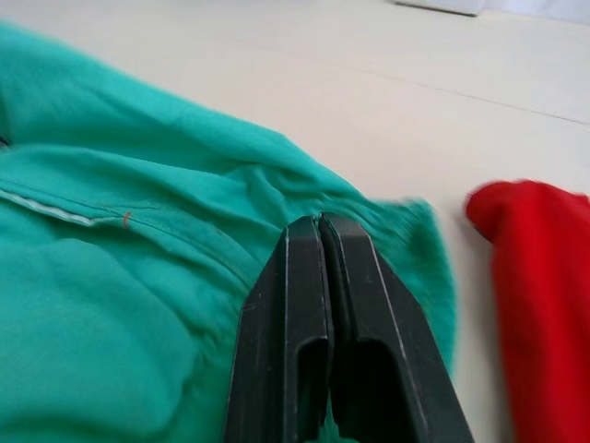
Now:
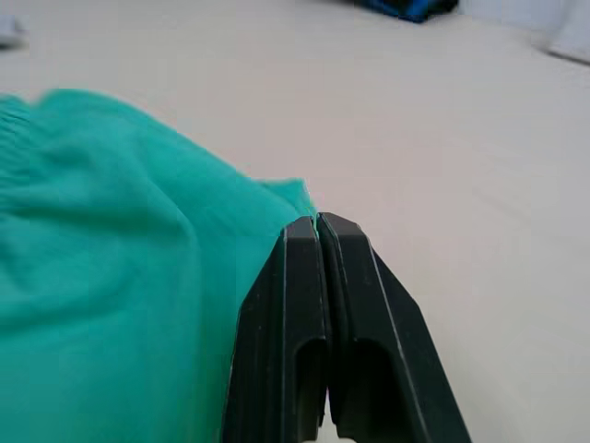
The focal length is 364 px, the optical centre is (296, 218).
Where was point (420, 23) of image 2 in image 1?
out of view
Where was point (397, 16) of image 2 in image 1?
out of view
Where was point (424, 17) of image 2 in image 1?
out of view
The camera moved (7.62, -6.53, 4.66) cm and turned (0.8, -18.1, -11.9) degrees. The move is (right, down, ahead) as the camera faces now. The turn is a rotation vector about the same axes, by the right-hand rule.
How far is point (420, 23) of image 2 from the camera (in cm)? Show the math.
Match in image 1: out of view, so can't triangulate
Estimated depth: about 54.2 cm
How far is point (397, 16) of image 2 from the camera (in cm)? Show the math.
Match in image 1: out of view, so can't triangulate
Estimated depth: about 52.0 cm
